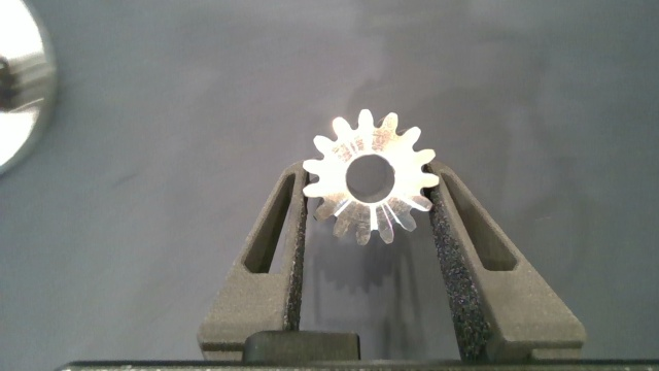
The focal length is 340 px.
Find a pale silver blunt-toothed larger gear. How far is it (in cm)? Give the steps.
Location: (367, 140)
Edges: (336, 119), (397, 223)
Span in the image = √((397 - 336)² + (223 - 119)²) = 121 px
Physical span ≈ 3.7 cm
Distance from the camera = focal length × physical span / span in the image = 340 × 3.7 / 121 = 10.4 cm
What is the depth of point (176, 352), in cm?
19.6
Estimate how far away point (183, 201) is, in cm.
19.4
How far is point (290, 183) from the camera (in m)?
0.105
